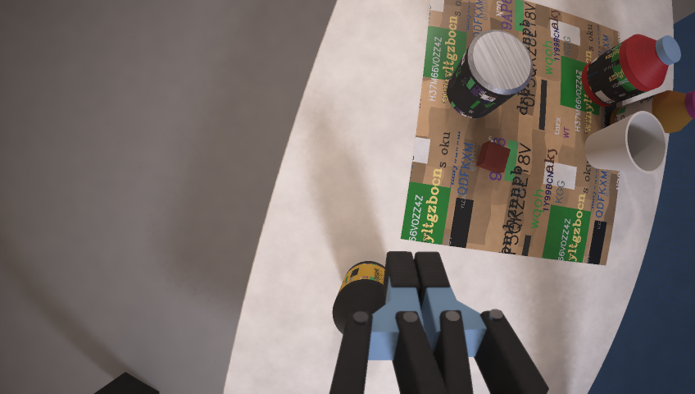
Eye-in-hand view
Q1. Estimate depth: the bottle near 360,292.
A: 0.315 m
B: 0.527 m
A1. A

Q2. Estimate depth: the cup near 640,144.
A: 1.477 m
B: 0.896 m
C: 0.330 m
D: 0.544 m
A2. C

Q3. Estimate depth: point 102,364.
A: 1.154 m
B: 0.750 m
A3. A

